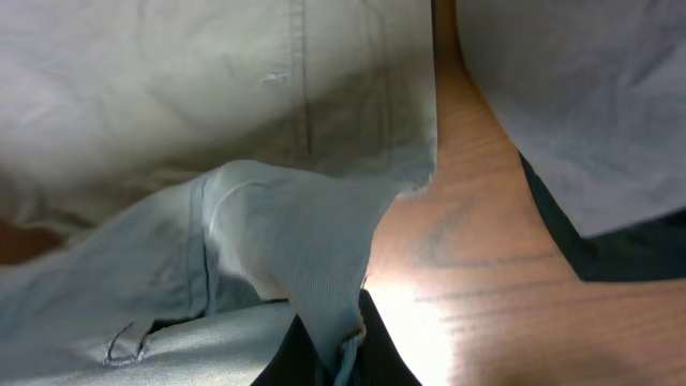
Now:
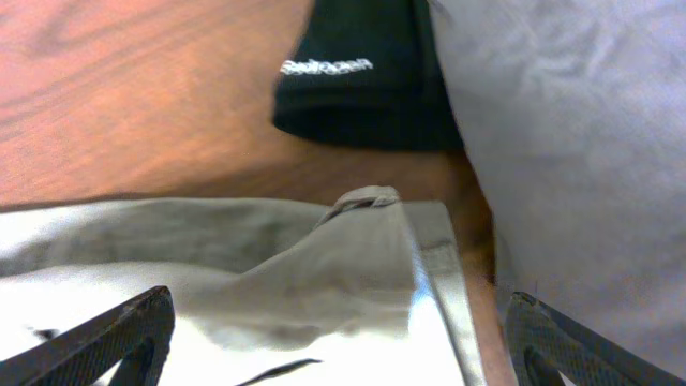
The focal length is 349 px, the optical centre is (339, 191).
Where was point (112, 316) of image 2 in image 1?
on the gripper
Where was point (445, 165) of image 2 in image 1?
out of view
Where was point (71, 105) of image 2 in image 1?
out of view
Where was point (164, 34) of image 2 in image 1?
out of view
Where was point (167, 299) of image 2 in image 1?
on the gripper
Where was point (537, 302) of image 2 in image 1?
on the gripper
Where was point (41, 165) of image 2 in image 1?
out of view
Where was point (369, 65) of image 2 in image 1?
out of view
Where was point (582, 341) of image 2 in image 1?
on the gripper
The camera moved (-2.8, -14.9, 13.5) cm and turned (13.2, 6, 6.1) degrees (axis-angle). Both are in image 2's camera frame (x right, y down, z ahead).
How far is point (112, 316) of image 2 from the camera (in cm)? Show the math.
In image 1: it moves with the camera, so can't triangulate
Estimated depth ≈ 7.3 cm
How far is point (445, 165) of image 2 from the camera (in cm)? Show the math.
In image 1: out of view, so can't triangulate
Estimated depth ≈ 18.6 cm
